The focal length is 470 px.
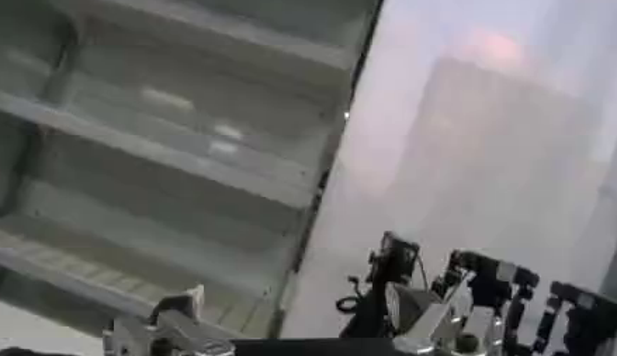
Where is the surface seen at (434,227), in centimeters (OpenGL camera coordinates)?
(44.3, -17.4, -165.2)

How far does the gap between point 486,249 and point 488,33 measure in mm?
756

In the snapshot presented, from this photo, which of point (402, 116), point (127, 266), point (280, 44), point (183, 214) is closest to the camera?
point (280, 44)

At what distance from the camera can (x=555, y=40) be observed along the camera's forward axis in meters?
1.670

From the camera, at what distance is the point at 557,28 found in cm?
167.0

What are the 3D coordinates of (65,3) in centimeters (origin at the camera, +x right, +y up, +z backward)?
(-70.8, 50.5, -133.8)

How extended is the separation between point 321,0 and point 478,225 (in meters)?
0.934

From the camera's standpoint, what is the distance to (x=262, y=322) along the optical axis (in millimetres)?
1218

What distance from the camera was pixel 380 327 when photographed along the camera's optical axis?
111.8 centimetres

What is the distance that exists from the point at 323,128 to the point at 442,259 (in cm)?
63.4

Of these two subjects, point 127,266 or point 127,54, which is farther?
point 127,54

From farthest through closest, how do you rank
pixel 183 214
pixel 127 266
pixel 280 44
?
pixel 183 214 > pixel 127 266 > pixel 280 44

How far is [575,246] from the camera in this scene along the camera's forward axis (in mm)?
1668

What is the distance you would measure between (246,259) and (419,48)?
0.937 meters

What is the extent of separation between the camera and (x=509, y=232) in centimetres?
166.5

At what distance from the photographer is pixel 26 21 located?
4.195 ft

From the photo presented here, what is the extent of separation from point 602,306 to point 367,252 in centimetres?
62.9

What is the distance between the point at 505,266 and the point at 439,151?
0.547 metres

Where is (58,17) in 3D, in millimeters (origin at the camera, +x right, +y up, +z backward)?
(-762, 486, -1398)

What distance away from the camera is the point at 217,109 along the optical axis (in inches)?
58.64

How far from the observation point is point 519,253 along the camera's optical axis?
166.6 cm

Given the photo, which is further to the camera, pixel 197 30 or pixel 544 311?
pixel 544 311
